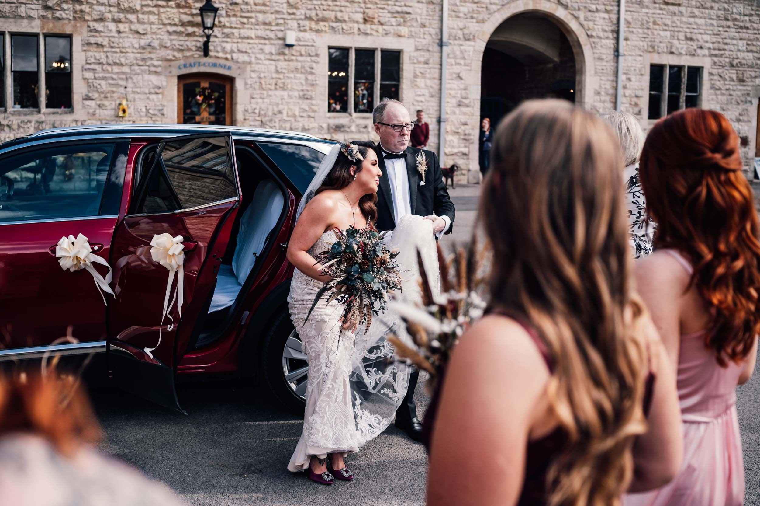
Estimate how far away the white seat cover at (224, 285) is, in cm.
574.2
